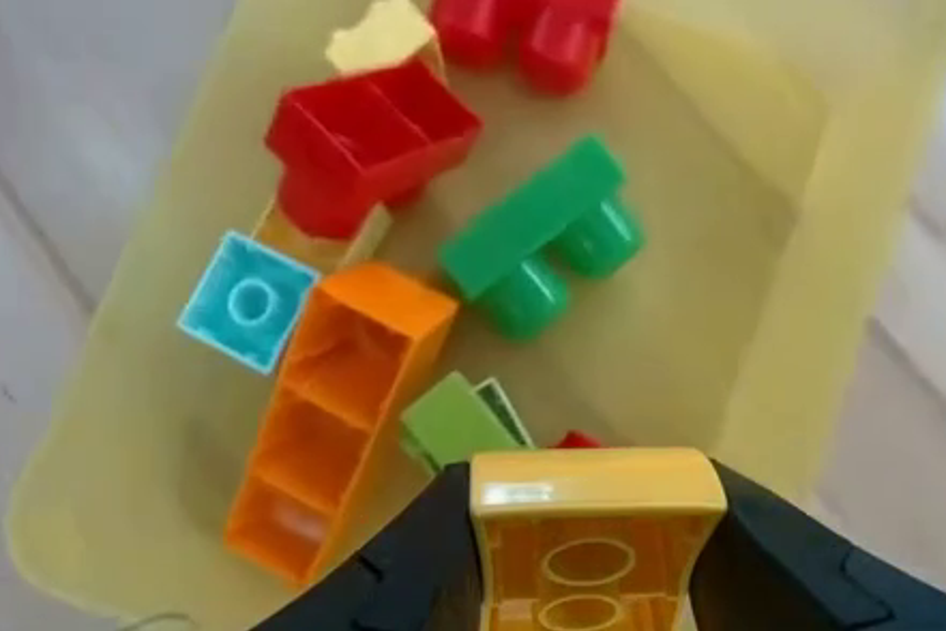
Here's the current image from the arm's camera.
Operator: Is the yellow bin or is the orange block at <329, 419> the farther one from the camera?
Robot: yellow bin
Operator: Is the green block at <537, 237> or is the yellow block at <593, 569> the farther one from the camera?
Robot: green block
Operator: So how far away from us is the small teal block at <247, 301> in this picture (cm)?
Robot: 20.3
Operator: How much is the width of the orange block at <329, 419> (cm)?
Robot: 3.6
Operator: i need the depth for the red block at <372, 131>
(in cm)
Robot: 20.5
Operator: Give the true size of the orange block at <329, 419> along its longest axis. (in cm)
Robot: 10.0
